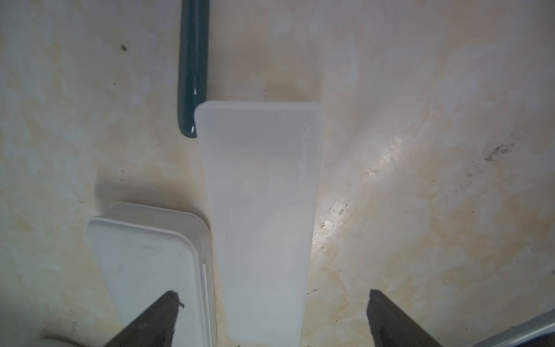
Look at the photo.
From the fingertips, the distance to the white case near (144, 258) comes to 0.12 m.
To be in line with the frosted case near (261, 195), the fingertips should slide 0.01 m left.
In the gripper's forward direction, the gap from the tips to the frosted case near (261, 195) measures 0.06 m.
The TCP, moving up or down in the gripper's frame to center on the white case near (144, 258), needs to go 0.03 m down.
